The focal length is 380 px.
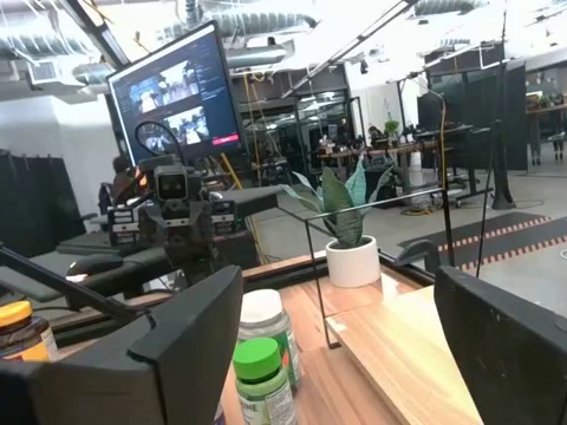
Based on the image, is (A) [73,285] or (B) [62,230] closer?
(A) [73,285]

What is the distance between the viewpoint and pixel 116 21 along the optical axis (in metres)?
3.830

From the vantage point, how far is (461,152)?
3.530 metres

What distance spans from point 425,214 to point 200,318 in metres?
4.074

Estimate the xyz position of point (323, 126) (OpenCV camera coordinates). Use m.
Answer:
(0.518, -1.108, 4.963)

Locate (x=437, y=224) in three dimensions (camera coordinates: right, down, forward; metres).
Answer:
(1.389, 0.111, 3.371)

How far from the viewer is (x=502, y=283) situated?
2.331 m

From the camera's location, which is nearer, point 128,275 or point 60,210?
point 128,275

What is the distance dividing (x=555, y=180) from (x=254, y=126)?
3536 mm

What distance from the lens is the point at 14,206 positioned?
3.973 meters

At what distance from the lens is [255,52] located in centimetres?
476.7

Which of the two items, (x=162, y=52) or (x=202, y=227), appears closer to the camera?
(x=202, y=227)

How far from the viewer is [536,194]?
380.2 centimetres

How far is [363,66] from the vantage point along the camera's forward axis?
195.32 inches

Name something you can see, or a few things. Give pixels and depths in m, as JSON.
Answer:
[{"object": "green-capped bottle", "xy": [262, 378], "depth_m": 0.339}]

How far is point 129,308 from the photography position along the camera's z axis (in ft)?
2.367

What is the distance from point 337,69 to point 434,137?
1.772m

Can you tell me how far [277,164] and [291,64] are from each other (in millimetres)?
1327
